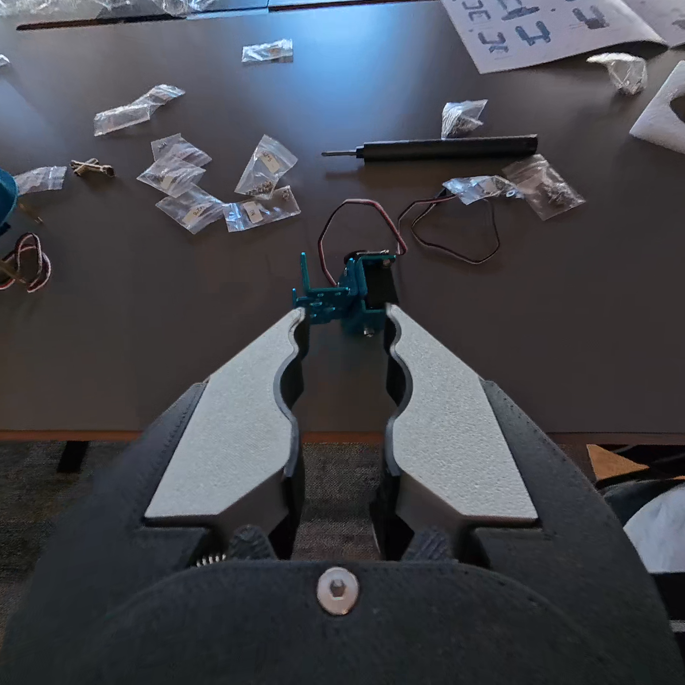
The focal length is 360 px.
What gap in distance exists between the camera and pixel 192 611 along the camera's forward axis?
0.160ft

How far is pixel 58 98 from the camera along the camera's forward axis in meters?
0.431

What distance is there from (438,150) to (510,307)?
165 millimetres

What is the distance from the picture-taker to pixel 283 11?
1.664ft

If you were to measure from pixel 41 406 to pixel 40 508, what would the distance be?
1.372 metres

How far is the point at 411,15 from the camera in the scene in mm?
462

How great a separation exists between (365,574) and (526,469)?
1.55 inches

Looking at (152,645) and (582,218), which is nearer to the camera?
(152,645)

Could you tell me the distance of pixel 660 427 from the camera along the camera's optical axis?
0.675 ft

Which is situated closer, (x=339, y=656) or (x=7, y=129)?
(x=339, y=656)

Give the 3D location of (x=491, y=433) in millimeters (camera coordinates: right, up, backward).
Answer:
(33, -20, -78)

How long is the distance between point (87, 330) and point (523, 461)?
30.6cm

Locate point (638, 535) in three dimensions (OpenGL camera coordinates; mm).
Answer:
(230, -150, -272)

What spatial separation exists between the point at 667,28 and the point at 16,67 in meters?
0.794

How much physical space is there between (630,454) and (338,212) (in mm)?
382

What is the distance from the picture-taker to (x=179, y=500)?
67mm

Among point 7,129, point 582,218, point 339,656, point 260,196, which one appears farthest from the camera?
point 7,129

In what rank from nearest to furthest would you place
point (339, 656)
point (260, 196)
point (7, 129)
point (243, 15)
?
point (339, 656), point (260, 196), point (7, 129), point (243, 15)

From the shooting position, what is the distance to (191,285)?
0.934ft

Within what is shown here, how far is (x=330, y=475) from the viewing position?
1.152 m

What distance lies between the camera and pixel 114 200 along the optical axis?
33.9cm

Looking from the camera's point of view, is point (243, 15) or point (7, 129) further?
point (243, 15)

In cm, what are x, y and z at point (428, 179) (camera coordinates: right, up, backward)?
(7.8, 14.5, -31.7)
